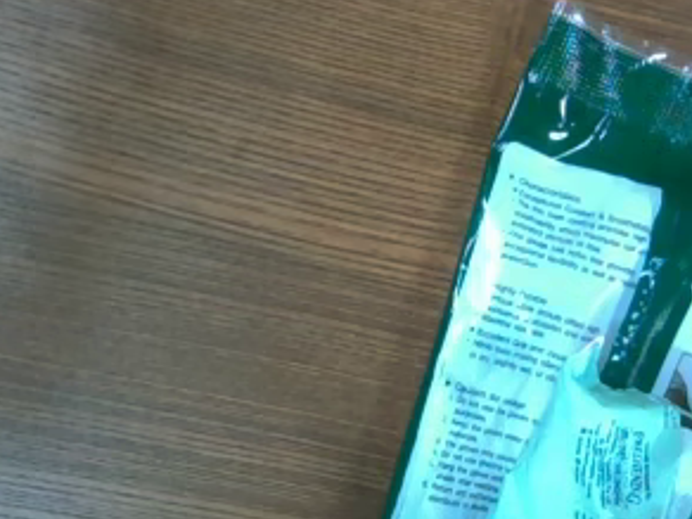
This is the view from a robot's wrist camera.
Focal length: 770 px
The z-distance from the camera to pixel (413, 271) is 25 cm.
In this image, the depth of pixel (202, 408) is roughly 25 cm.
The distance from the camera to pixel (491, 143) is 25 cm.
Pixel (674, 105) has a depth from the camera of 25 cm.
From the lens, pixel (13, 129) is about 24 cm away.
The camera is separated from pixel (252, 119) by 25 cm.
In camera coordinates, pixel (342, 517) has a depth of 25 cm.
